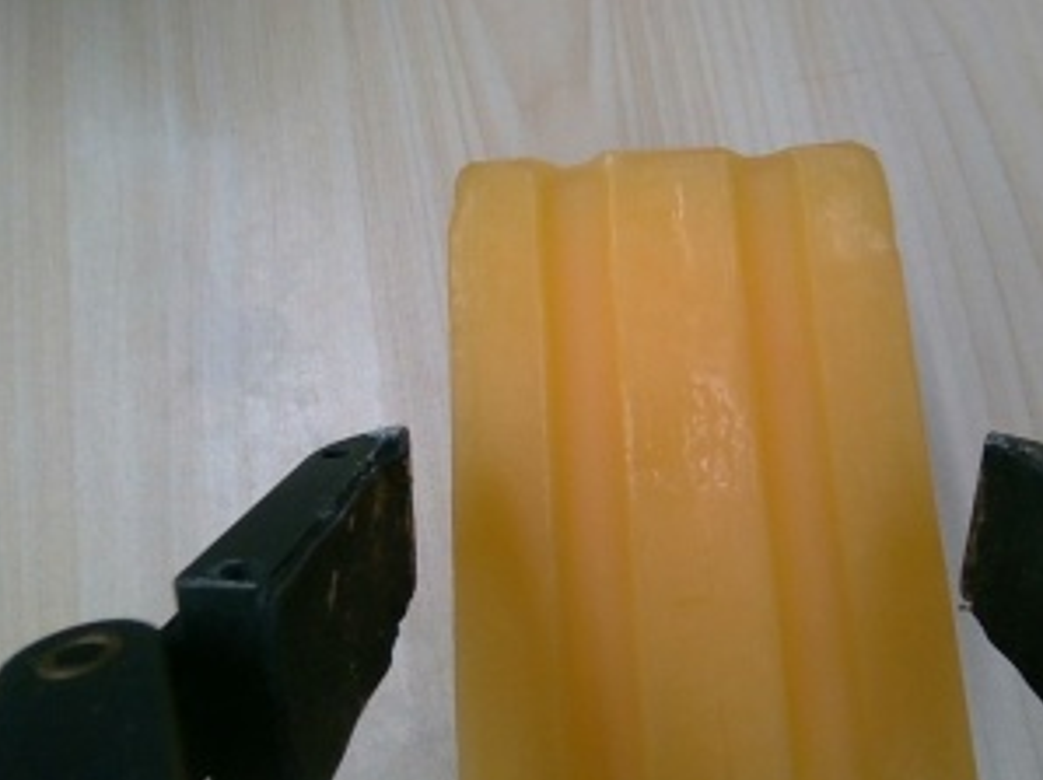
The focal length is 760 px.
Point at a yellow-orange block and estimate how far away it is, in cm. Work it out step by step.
Pixel: (712, 673)
Edges: (456, 507), (928, 488)
Size in pixels = √((928 − 456)² + (507 − 488)²) = 472 px
Actual size ≈ 6.9 cm
Distance from the camera = focal length × actual size / size in pixels = 760 × 6.9 / 472 = 11.1 cm
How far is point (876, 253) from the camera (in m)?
0.118
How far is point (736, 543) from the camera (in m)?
0.109
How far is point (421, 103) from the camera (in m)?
0.223
